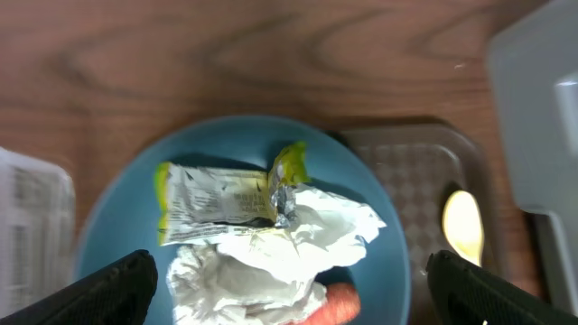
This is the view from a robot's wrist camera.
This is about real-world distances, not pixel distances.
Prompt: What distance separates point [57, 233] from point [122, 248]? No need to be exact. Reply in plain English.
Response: 0.04 metres

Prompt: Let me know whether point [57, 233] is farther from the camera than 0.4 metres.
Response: No.

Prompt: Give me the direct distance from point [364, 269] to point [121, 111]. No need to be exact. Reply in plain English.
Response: ~0.22 metres

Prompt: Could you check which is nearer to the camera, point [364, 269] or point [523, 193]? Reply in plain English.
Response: Point [364, 269] is closer.

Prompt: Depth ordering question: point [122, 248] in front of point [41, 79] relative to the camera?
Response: Yes.

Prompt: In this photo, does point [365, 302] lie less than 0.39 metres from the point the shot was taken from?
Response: Yes.

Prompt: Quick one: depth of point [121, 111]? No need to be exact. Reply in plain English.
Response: Close to 0.23 metres.

